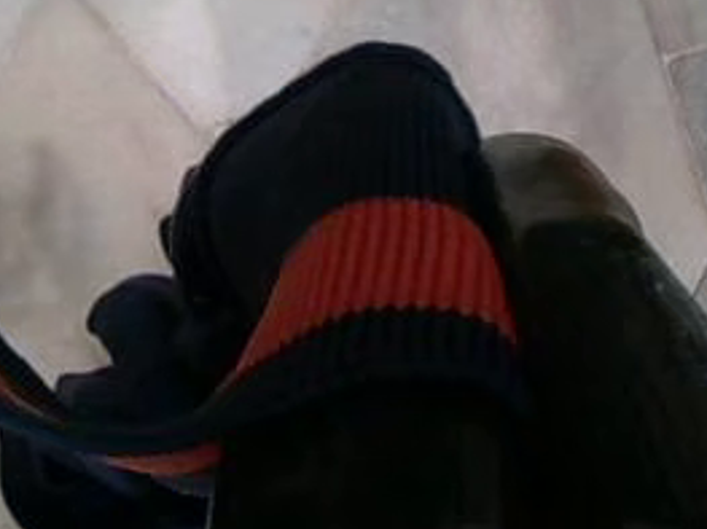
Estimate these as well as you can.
Input: Distance of the surface at (22, 237) from the lens, in cm?
Output: The surface at (22, 237) sits about 65.3 cm away.
Input: Camera-to-surface at (603, 122) range, in cm?
Output: About 71.5 cm.
Input: In this picture, how far from the camera is the surface at (135, 130), in cm?
Output: I'd estimate 66.9 cm.
Input: Distance of the surface at (57, 245) from the lens, in cm?
Output: Somewhere near 65.6 cm.
Input: Quick one: depth of the surface at (678, 205), in cm?
Output: 72.1 cm, roughly.
